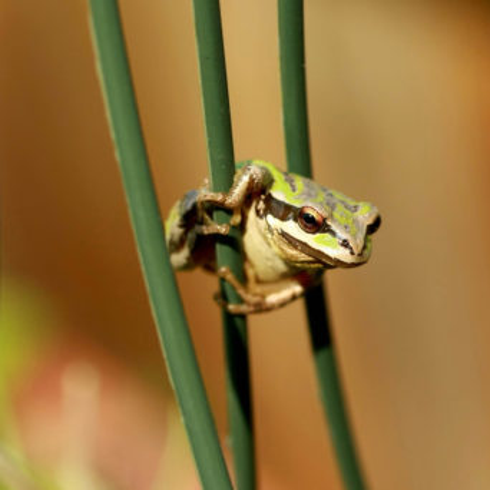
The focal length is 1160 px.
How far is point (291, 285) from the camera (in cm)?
15.8
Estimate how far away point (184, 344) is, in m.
0.11
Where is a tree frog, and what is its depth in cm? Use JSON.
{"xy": [271, 232], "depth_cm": 15.6}
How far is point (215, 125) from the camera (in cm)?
11.0
